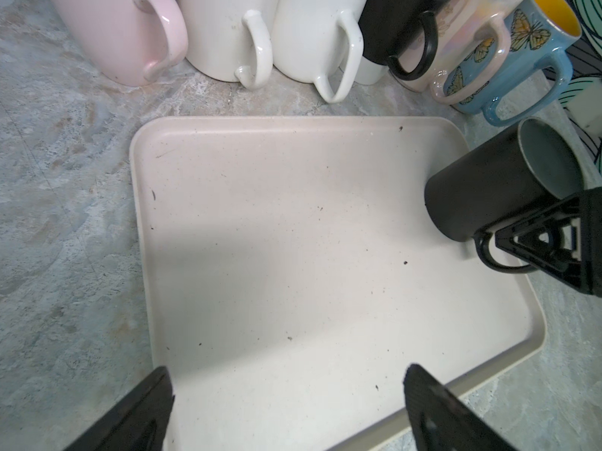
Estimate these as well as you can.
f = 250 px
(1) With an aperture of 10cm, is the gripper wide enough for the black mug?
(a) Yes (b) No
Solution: (a) Yes
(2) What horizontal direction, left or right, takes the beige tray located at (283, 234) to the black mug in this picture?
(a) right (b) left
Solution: (a) right
